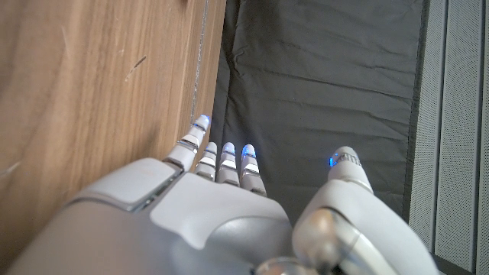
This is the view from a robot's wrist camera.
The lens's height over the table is 3.7 in.
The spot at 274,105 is 8.7 in above the table.
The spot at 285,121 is 10.6 in above the table.
